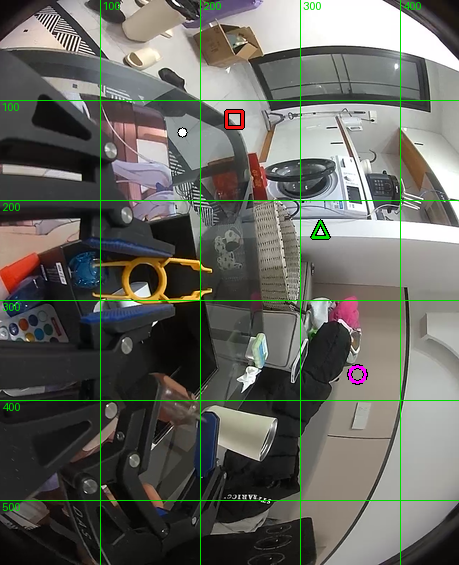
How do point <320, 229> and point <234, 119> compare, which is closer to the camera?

point <320, 229>

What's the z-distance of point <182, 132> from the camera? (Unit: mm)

268 mm

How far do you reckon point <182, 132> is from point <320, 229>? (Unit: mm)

993 mm

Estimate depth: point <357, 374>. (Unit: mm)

1064 mm

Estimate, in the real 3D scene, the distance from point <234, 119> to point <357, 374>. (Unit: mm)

2020 mm

